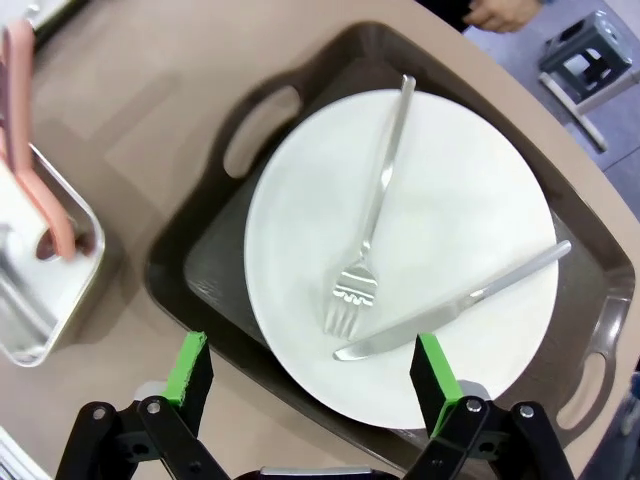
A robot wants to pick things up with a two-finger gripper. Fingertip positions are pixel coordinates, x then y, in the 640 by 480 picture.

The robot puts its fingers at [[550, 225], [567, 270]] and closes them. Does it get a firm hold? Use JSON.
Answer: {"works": true}

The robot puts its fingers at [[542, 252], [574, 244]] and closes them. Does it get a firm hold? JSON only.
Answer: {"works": false, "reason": "finger_hits_object"}

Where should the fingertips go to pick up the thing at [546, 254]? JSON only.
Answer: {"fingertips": [[544, 235], [559, 271]]}

